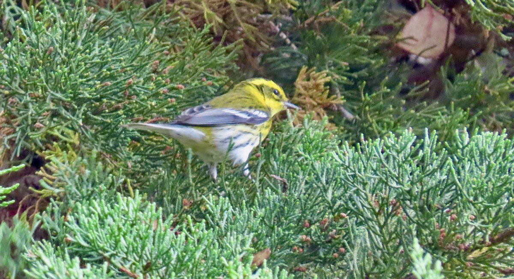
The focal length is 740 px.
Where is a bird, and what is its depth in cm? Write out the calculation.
Pixel: (226, 123)
Edges: (123, 126), (288, 101)
Size in the image = sqrt((288 - 123)^2 + (126 - 101)^2) = 167 px
Real size ≈ 10.8 cm
Depth = focal length * real size / size in the image = 740 * 10.8 / 167 = 47.9 cm
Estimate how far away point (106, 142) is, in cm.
37.3
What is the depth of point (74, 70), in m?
0.358
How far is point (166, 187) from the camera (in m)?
0.359
